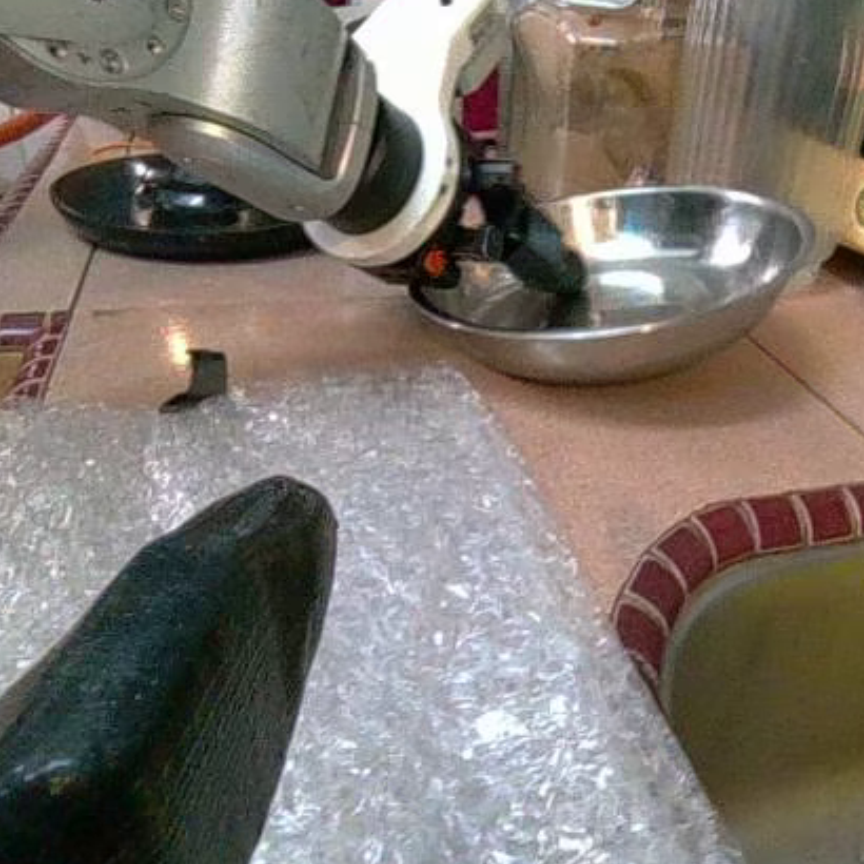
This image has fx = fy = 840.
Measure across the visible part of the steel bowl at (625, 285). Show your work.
Real size ~ 14.8 cm
Edges: (423, 305), (798, 268)
Apparent size = sqrt((798 - 423)**2 + (305 - 268)**2) = 377 px
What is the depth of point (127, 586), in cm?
6.9
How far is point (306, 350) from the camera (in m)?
0.34
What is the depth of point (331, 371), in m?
0.33
